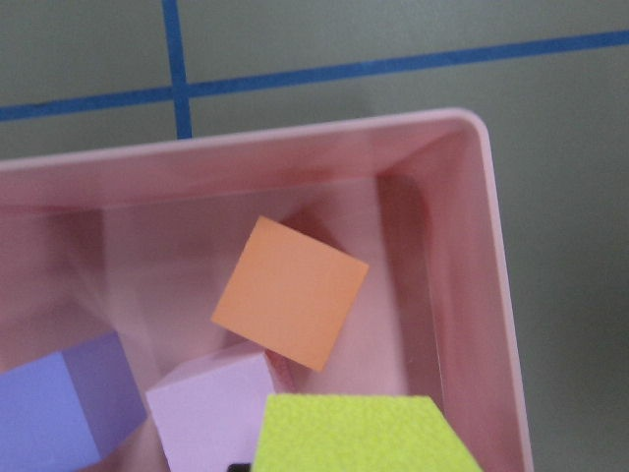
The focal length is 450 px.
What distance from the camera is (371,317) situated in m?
0.29

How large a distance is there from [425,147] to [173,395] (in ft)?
0.59

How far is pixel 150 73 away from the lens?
0.30m

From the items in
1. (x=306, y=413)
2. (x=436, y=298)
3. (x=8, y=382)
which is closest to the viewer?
(x=306, y=413)

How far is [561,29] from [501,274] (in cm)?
20.7

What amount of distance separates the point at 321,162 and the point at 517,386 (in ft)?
0.46

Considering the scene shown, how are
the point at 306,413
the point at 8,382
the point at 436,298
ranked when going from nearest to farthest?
the point at 306,413, the point at 8,382, the point at 436,298

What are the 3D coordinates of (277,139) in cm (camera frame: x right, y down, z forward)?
(-1.6, -4.1, 19.4)

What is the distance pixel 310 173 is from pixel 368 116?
64mm

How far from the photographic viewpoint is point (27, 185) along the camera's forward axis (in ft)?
0.73

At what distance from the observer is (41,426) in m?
0.22

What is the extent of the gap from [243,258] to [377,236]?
98 mm

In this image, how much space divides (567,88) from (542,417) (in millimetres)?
215

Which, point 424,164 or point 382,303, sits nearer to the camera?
point 424,164

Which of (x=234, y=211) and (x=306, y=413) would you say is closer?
(x=306, y=413)

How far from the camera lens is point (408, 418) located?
121mm

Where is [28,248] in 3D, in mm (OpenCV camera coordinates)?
(-184, 9, 291)

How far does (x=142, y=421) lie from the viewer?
0.28 meters

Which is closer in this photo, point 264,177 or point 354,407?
point 354,407

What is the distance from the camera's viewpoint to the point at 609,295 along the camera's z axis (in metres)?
0.29

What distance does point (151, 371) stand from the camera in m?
0.29

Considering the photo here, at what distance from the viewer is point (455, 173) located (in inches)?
8.99

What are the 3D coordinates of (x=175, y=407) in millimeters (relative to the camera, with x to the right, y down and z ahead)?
(-70, 87, 229)
